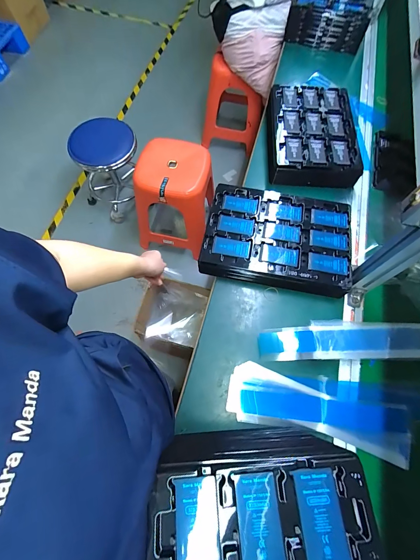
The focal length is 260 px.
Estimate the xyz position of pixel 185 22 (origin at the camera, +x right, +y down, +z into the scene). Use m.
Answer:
(-0.176, -1.876, 1.910)

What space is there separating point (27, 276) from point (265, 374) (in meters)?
0.465

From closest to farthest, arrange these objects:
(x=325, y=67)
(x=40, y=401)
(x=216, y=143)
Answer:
(x=40, y=401) < (x=325, y=67) < (x=216, y=143)

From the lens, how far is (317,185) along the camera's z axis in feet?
2.364

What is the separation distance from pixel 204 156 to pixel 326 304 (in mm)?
818

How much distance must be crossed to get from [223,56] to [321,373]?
1485 millimetres

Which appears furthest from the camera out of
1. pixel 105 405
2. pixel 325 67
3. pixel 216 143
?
pixel 216 143

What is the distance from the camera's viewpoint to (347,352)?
524 mm

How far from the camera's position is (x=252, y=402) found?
51.0 centimetres

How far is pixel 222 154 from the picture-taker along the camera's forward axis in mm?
1715

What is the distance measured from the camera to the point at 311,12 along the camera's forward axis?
91.0 cm

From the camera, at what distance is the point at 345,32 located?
91.4 cm

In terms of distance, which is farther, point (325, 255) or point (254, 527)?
point (325, 255)

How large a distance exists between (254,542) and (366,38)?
55.12 inches

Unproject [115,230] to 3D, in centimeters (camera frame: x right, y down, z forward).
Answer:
(-52.9, -27.5, 146.3)

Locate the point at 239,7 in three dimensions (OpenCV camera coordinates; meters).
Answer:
(0.126, -1.148, 1.103)

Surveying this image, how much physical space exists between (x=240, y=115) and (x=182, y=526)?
2.100m

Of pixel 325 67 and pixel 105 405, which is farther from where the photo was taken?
pixel 325 67

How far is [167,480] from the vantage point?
27.1 cm

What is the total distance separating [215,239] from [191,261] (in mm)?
848

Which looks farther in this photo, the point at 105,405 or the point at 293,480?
the point at 293,480

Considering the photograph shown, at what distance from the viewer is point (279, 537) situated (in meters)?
0.261

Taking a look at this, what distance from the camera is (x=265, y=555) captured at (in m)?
0.254
